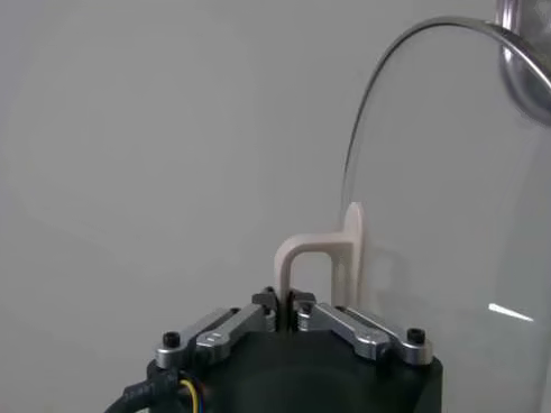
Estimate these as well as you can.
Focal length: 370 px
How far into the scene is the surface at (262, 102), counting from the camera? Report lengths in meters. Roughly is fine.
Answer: 0.55 m, roughly.
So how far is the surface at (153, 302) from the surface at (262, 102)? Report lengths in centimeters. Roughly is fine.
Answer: roughly 36 cm
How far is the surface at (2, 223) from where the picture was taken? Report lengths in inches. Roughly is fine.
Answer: 23 in from the camera.
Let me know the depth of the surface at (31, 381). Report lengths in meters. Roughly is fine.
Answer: The camera is 0.62 m from the surface at (31, 381).
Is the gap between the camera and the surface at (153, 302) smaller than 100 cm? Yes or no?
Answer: yes
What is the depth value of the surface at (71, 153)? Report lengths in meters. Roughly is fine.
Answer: Maybe 0.56 m.
